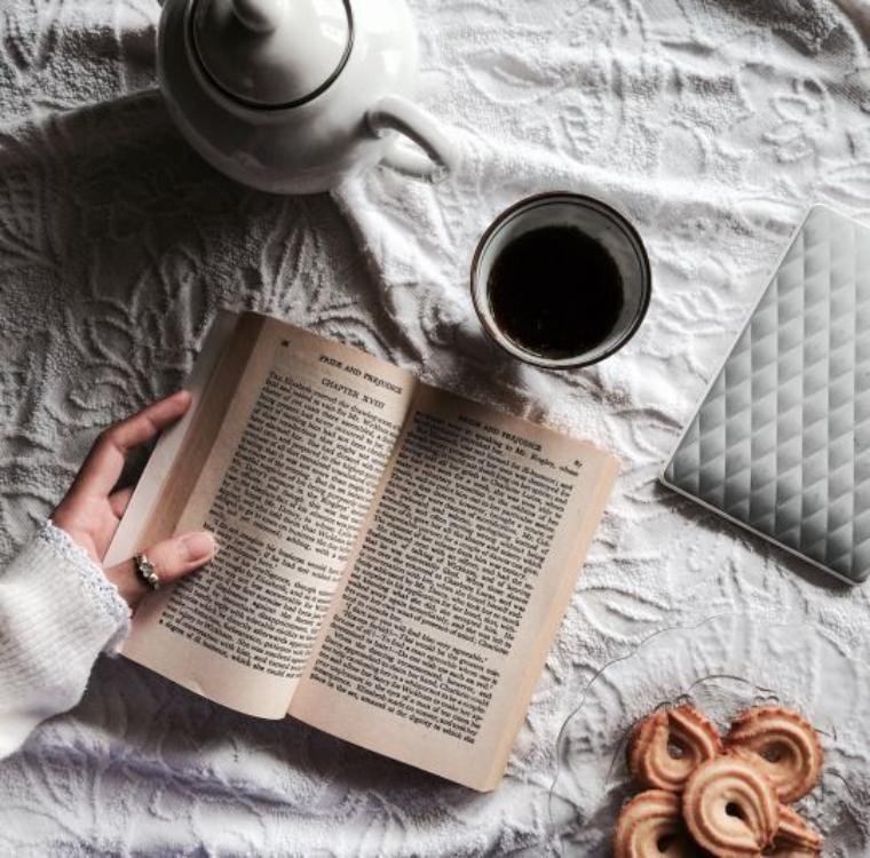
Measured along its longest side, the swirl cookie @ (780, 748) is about 49 millimeters.
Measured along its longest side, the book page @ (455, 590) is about 176 millimeters.
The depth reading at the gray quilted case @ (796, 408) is 799 millimeters.
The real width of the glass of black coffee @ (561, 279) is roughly 83 millimeters.
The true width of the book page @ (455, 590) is 104 millimeters.
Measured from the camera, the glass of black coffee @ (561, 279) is 769 millimeters away.
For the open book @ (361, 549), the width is 214 millimeters.
